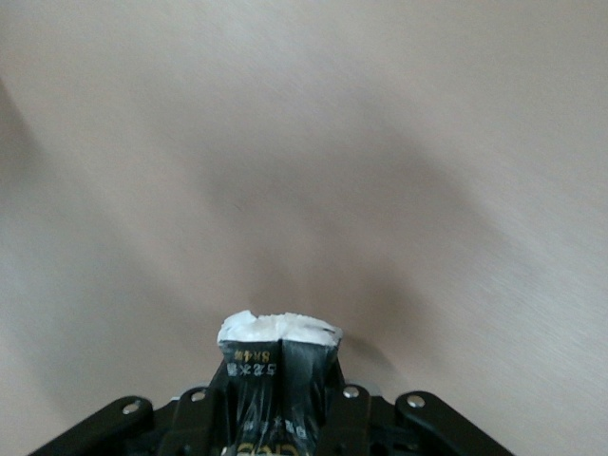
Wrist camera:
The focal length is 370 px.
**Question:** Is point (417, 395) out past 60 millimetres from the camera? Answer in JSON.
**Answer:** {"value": true}

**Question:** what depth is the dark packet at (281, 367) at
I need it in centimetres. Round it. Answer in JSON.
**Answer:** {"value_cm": 12}

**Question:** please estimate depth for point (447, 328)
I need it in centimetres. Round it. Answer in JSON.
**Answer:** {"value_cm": 16}

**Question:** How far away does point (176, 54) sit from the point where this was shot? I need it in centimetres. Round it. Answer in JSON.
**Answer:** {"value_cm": 19}

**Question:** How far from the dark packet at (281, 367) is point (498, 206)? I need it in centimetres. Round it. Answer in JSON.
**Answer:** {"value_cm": 11}

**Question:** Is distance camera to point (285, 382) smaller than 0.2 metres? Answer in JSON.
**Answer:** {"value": true}

